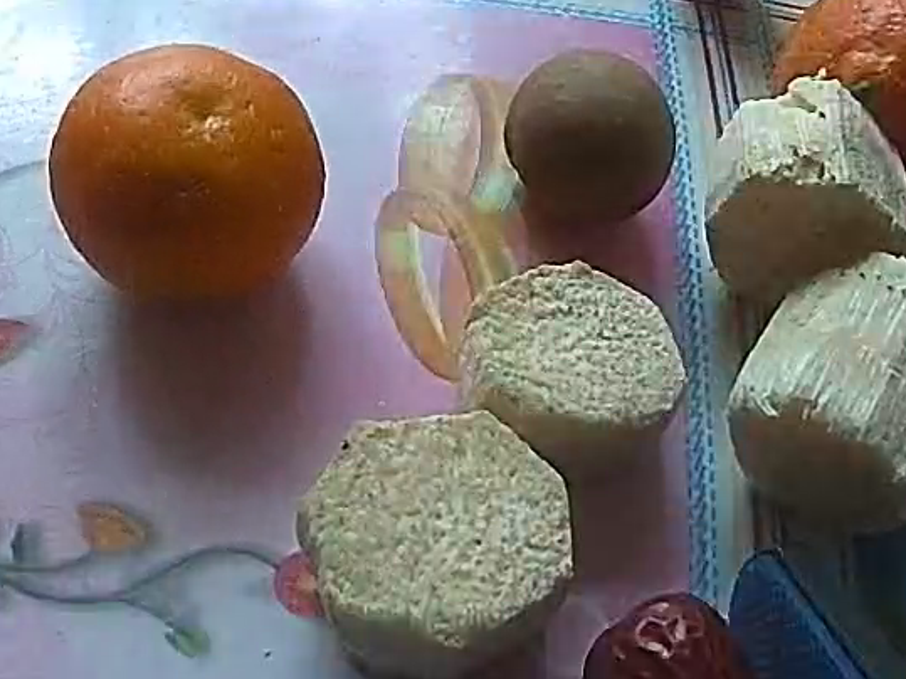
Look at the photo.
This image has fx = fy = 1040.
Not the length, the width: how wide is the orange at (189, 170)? 3.3 centimetres
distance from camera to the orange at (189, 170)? 11.6 centimetres
